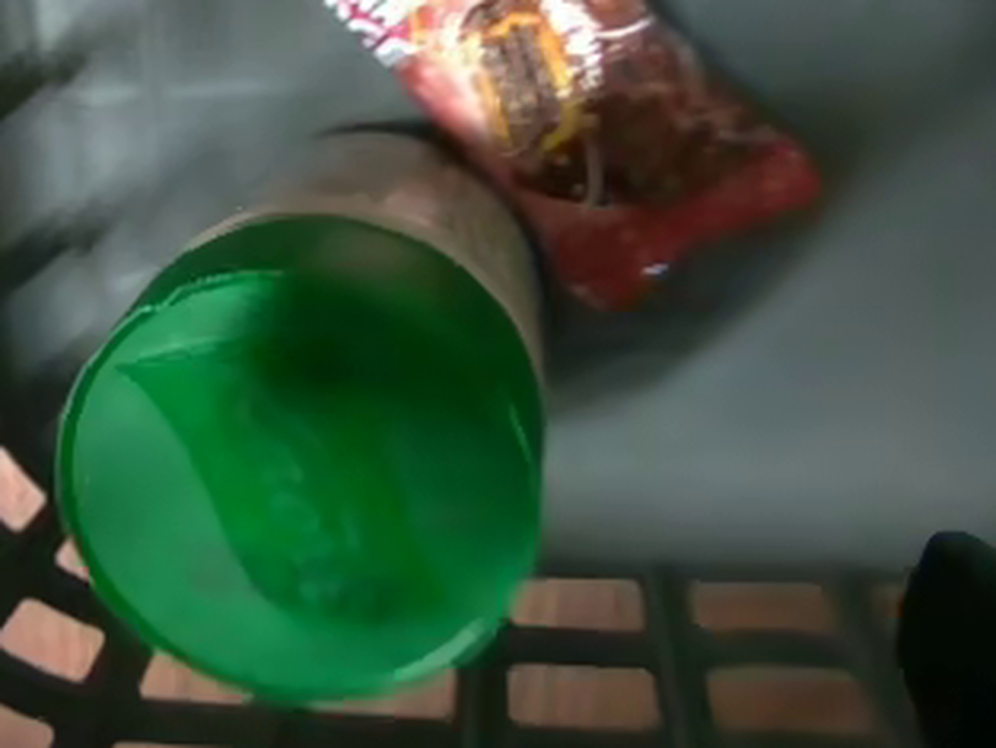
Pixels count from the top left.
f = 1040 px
**Pushed sideways the short way to the frame's border, which border does the green lid hit, right or left?**
left

**If the left and right halves of the photo were swapped, would the green lid end up in the left half?**
no

